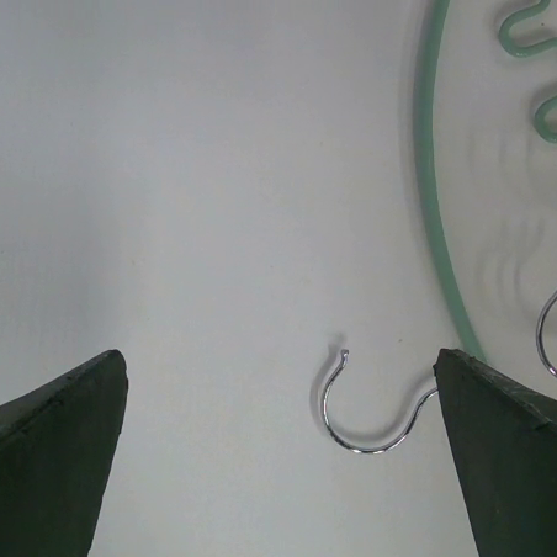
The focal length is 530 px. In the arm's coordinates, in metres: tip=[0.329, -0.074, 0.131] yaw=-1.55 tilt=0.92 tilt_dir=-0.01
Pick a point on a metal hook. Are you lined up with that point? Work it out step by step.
Metal hook: at (355, 449)
Where the gripper would land if lowered straight down: (276, 342)
Error right in the image ≈ 0.040 m
Error up in the image ≈ -0.055 m
Image right, in the arm's axes = (cos(yaw), sin(yaw)) = (cos(-1.55), sin(-1.55)) = (0.021, -1.000)
Image up, in the arm's axes = (-sin(yaw), cos(yaw)) = (1.000, 0.021)
Move = error right × image right + error up × image up = 0.040 × (0.021, -1.000) + (-0.055) × (1.000, 0.021) = (-0.054, -0.041) m
Target = tip + move = (0.329, -0.074) + (-0.054, -0.041) = (0.275, -0.115) m
Distance to move = √((-0.054)² + (-0.041)²) = 0.068 m
Lined up (within 0.02 m)? 0.068 ≥ 0.02, so no
